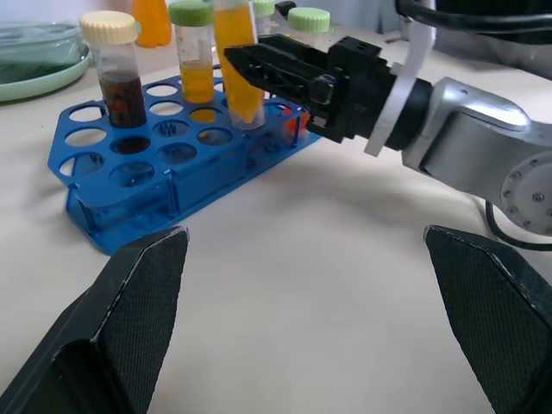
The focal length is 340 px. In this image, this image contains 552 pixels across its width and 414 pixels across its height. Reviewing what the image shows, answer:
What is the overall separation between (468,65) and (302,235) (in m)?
0.536

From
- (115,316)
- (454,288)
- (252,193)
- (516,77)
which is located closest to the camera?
(115,316)

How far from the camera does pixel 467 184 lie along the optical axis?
0.708 feet

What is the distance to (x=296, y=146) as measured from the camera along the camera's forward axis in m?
0.340

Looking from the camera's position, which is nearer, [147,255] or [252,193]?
[147,255]

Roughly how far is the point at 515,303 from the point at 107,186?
22.1cm

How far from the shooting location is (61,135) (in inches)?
10.31

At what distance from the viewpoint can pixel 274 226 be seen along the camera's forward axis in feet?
0.843

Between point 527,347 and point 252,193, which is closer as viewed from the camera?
point 527,347

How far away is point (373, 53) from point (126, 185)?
0.593ft

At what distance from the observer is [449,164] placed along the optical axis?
21.4 centimetres

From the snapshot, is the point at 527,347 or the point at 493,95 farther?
the point at 493,95

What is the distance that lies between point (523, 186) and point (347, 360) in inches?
5.59

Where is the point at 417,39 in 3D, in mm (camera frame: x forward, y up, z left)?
(185, 93, -77)

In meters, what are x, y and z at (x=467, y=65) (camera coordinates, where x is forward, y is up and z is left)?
(0.589, 0.249, -0.334)

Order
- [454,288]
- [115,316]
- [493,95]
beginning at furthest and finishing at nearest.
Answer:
[493,95], [454,288], [115,316]

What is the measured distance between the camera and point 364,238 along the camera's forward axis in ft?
0.810

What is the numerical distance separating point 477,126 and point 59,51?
0.458 m

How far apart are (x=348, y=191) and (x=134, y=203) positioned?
0.170 metres

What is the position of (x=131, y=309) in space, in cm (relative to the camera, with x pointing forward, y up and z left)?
(6.7, -2.0, 2.8)

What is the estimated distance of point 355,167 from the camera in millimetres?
324

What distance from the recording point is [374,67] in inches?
8.14

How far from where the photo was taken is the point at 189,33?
0.273m
